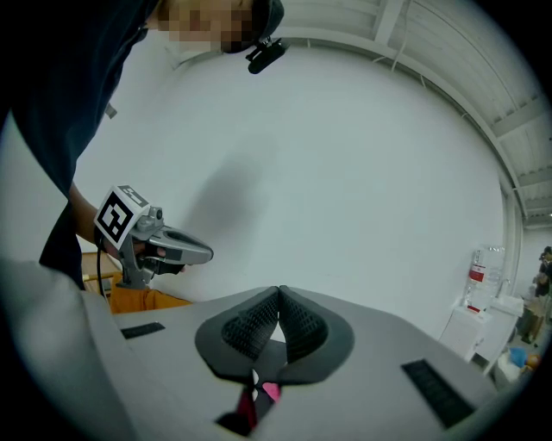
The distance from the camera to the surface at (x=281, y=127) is 60.0 centimeters.
